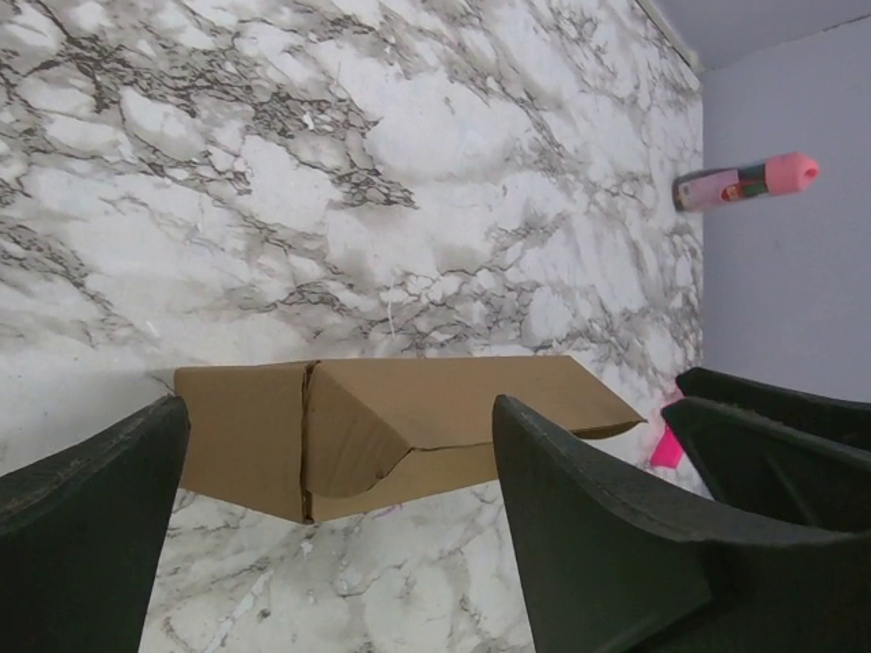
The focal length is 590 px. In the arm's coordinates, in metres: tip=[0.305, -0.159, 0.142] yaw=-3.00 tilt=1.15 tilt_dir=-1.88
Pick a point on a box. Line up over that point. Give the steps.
Box: at (383, 430)
Going straight down, the gripper lands at: (125, 400)
Offset right in the image ~ 0.026 m
Offset up in the image ~ -0.008 m
Image right, in the arm's axes = (cos(yaw), sin(yaw)) = (cos(-3.00), sin(-3.00)) = (-0.990, -0.141)
Image up, in the arm's axes = (-sin(yaw), cos(yaw)) = (0.141, -0.990)
Move = offset right * image right + offset up * image up = 0.026 * (-0.990, -0.141) + (-0.008) * (0.141, -0.990) = (-0.027, 0.004) m
New position = tip + move = (0.305, -0.159) + (-0.027, 0.004) = (0.278, -0.155) m
Distance to move = sqrt((-0.027)**2 + 0.004**2) = 0.027 m
Already lined up (within 0.02 m)? 0.027 >= 0.02, so no
